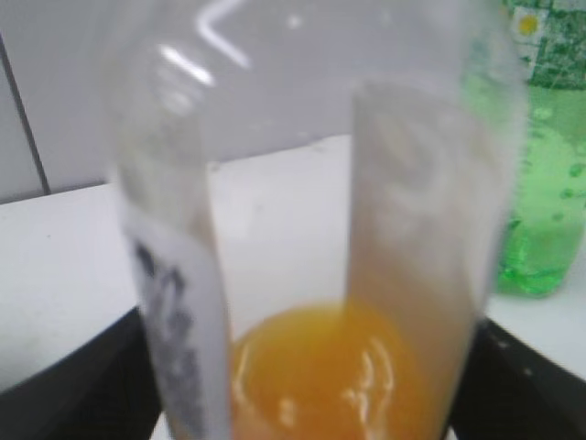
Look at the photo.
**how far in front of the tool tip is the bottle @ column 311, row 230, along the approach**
about 12.7 centimetres

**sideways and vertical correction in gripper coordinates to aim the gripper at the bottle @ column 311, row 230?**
0.7 centimetres right, then 3.0 centimetres down

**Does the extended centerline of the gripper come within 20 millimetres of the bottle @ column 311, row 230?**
no

